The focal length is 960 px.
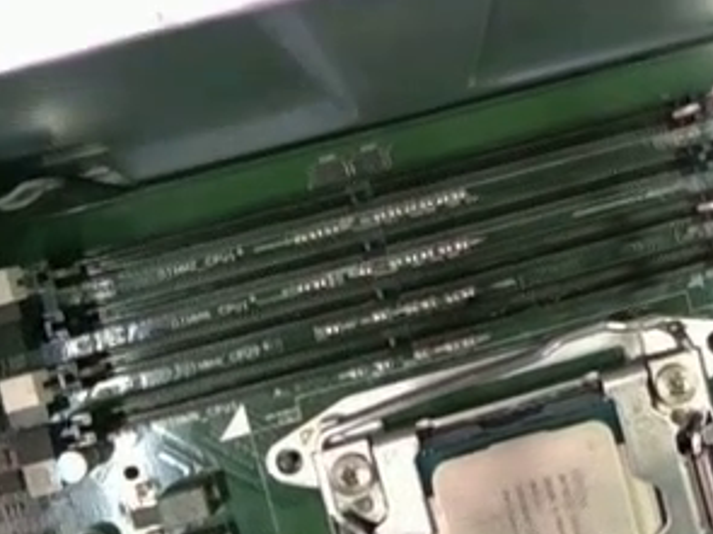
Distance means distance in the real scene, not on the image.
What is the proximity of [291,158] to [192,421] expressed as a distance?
0.191 ft

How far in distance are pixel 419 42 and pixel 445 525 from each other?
0.348 ft

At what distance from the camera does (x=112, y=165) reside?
20.2 centimetres

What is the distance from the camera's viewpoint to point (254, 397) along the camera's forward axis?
20.7 centimetres

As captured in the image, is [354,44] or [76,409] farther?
[76,409]

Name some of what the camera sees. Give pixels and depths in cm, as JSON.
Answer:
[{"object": "cpu", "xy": [528, 506], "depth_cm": 19.5}]

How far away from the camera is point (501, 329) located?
20.1 cm

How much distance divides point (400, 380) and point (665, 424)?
0.056 metres

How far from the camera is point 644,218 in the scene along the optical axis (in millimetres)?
196

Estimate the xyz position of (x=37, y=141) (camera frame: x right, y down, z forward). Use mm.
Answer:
(-50, -20, 161)

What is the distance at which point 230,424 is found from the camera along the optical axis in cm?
20.7

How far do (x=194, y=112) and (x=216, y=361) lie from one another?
2.48 inches

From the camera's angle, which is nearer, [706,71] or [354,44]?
[354,44]

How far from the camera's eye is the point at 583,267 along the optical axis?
198 mm

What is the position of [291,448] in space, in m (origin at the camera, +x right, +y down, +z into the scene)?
(-0.013, 0.037, 0.206)

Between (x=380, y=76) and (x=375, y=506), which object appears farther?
(x=375, y=506)

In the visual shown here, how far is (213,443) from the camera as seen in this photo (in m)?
0.208

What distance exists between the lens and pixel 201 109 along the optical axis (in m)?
0.161
